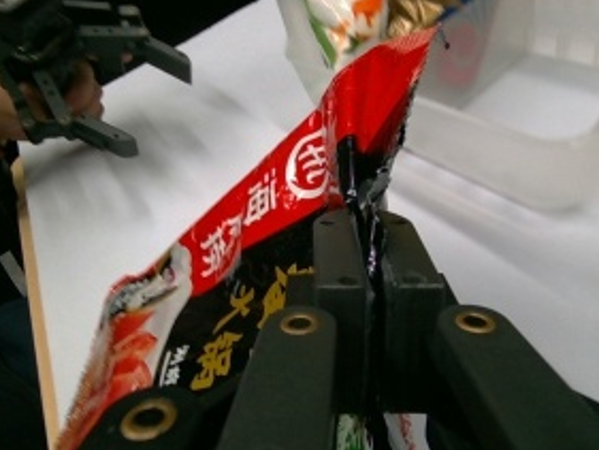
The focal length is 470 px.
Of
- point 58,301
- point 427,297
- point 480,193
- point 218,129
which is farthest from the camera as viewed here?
point 218,129

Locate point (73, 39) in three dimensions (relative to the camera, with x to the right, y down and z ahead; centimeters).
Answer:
(-16.5, -13.6, 34.3)

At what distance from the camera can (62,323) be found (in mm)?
293

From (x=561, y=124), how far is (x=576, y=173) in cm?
8.2

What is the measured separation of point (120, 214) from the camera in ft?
1.151

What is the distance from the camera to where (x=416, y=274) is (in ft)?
0.255

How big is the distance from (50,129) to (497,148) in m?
0.291

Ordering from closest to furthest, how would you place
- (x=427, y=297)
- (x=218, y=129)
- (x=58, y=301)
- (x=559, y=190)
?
(x=427, y=297) < (x=559, y=190) < (x=58, y=301) < (x=218, y=129)

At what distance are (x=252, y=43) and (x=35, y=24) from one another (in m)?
0.212

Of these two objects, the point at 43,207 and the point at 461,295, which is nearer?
the point at 461,295

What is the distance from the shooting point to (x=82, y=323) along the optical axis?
11.29 inches

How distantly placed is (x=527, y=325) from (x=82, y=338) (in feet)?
0.788

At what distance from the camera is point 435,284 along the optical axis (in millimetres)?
75

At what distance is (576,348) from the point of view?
178mm

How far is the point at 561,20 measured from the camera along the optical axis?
11.11 inches

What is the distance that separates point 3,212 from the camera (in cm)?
42.9

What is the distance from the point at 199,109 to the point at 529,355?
39.9cm

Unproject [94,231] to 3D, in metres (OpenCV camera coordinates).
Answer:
(-0.150, 0.005, 0.348)

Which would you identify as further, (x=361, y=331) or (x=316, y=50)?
(x=316, y=50)

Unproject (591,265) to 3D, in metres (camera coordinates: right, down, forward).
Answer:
(0.129, 0.018, 0.198)

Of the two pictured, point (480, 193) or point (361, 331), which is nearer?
point (361, 331)

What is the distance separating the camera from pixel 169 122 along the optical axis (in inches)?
16.68

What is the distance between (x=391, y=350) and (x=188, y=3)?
1.234 metres
